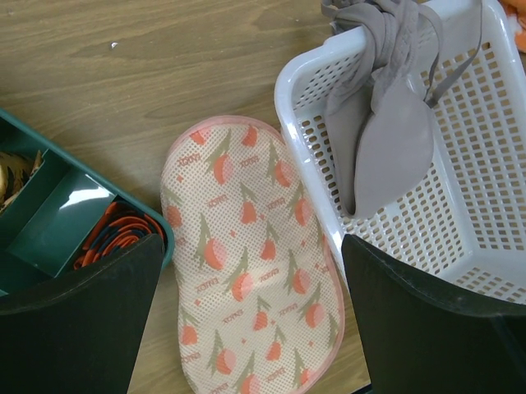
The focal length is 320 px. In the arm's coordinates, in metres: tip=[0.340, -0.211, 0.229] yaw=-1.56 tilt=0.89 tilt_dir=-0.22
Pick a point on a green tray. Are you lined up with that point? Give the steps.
Green tray: at (46, 225)
Where the gripper would land if lowered straight down: (212, 217)
Gap right in the picture: about -0.157 m
Gap up in the picture: about -0.006 m
Picture right, in the arm's axes = (cos(yaw), sin(yaw)) = (cos(-1.56), sin(-1.56)) = (0.011, -1.000)
Picture up, in the arm's axes = (-sin(yaw), cos(yaw)) = (1.000, 0.011)
Move = gap right * picture right + gap up * picture up = -0.157 * (0.011, -1.000) + (-0.006) * (1.000, 0.011) = (-0.008, 0.157) m
Target = tip + move = (0.340, -0.211) + (-0.008, 0.157) = (0.332, -0.054) m
Distance to move = sqrt((-0.008)^2 + 0.157^2) = 0.157 m
Lined up (within 0.02 m)? 0.157 >= 0.02, so no
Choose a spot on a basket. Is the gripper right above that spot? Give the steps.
Basket: at (457, 227)
Where the gripper would land if lowered straight down: (212, 217)
Gap right in the picture: about 0.336 m
Gap up in the picture: about -0.024 m
Picture right, in the arm's axes = (cos(yaw), sin(yaw)) = (cos(-1.56), sin(-1.56)) = (0.011, -1.000)
Picture up, in the arm's axes = (-sin(yaw), cos(yaw)) = (1.000, 0.011)
Move = gap right * picture right + gap up * picture up = 0.336 * (0.011, -1.000) + (-0.024) * (1.000, 0.011) = (-0.020, -0.336) m
Target = tip + move = (0.340, -0.211) + (-0.020, -0.336) = (0.320, -0.547) m
Distance to move = sqrt((-0.020)^2 + (-0.336)^2) = 0.337 m
Lined up (within 0.02 m)? 0.337 >= 0.02, so no
